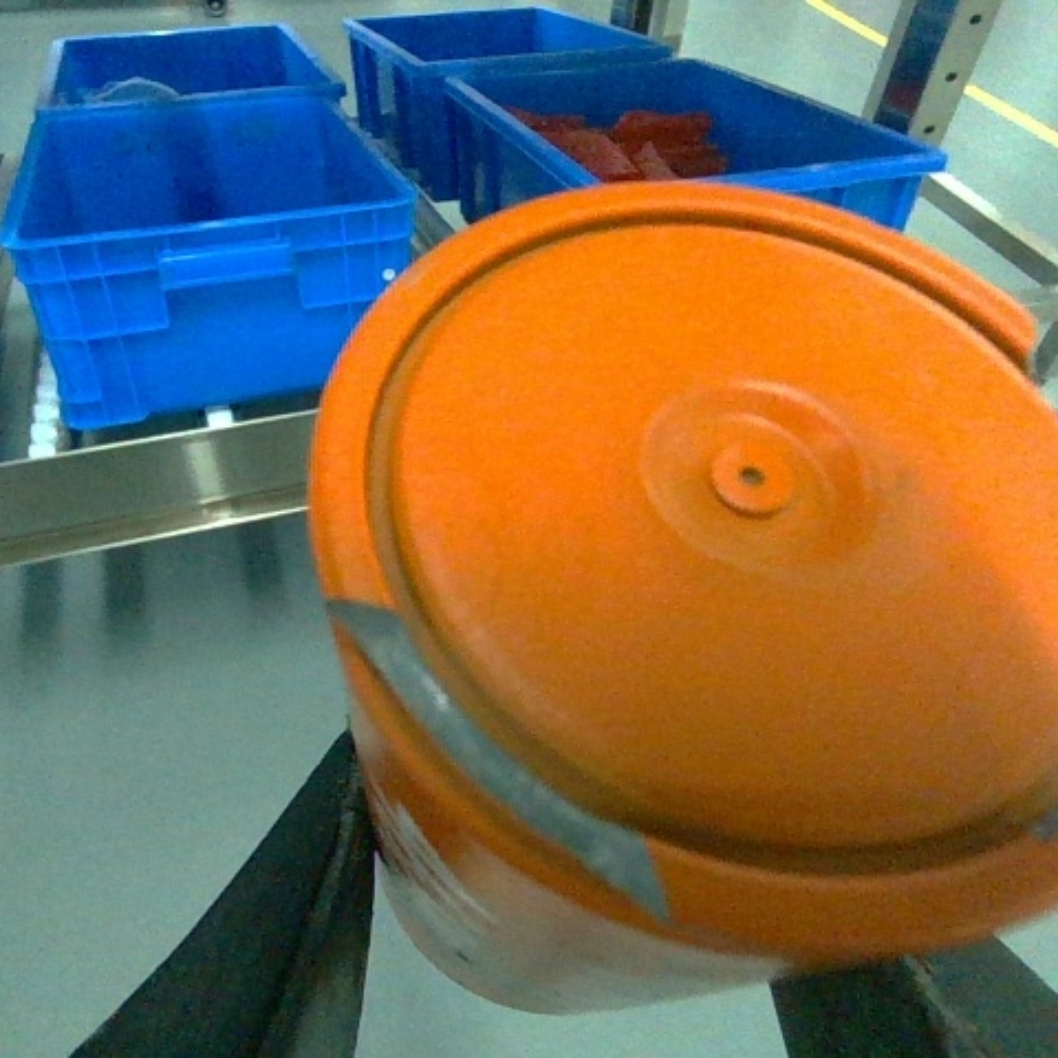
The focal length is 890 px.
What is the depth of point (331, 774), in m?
0.09
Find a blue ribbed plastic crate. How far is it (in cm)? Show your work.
Location: (203, 247)
Endpoints: (19, 279), (412, 210)
Span in pixels = √((412 - 19)² + (279 - 210)²) = 399 px
Real span ≈ 30.2 cm
Depth = focal length · real span / span in pixels = 890 · 30.2 / 399 = 67.4 cm
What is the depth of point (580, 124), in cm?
109.2
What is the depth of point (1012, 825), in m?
0.07
